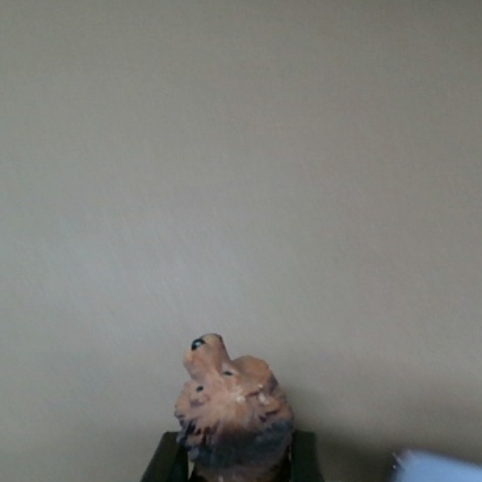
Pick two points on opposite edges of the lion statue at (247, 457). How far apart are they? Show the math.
Real span ≈ 2.8 cm
Edge pixels: (188, 457), (286, 457)
Apparent span = 286 − 188 = 98 px
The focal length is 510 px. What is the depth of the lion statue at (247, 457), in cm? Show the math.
Depth = focal length × real span / apparent span = 510 × 2.8 / 98 = 14.6 cm
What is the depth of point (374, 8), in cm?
24.0
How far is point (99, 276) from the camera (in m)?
0.215
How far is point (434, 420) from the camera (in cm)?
20.7
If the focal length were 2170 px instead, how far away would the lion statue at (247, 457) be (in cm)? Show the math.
Depth = focal length × real span / apparent span = 2170 × 2.8 / 98 = 62.0 cm
